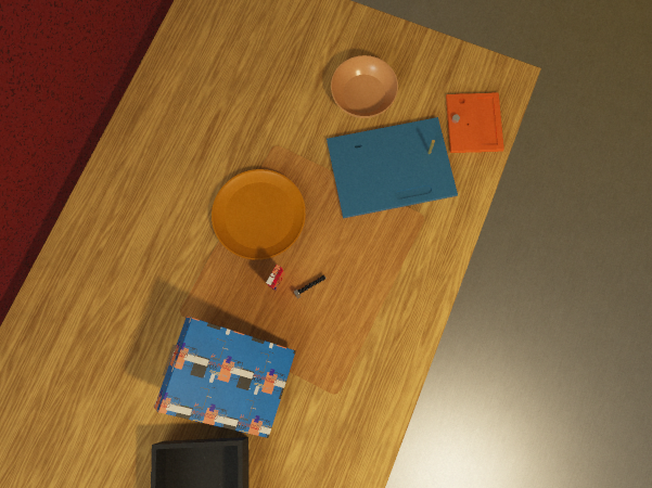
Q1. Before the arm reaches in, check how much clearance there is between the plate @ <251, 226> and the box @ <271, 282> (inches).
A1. ~1.0in

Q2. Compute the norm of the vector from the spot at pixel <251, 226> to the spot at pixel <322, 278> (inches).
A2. ~6.3in

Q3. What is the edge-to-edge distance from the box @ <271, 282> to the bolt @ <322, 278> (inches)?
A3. ~1.0in

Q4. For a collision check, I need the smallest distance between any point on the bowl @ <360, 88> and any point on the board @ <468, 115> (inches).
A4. ~3.7in

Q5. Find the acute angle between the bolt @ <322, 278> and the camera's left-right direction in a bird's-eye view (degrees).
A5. ~30 deg

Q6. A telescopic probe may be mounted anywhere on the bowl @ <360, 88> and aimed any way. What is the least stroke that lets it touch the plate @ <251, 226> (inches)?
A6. ~6.2in

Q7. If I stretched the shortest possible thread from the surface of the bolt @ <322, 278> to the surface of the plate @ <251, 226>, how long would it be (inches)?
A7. ~2.6in

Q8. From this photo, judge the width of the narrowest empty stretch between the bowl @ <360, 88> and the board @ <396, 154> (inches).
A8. ~0.9in

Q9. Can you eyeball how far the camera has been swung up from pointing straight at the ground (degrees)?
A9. ~14 deg

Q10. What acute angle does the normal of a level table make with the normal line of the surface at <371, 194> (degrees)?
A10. ~0 deg

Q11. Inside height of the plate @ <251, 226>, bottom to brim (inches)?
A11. ~0.3in

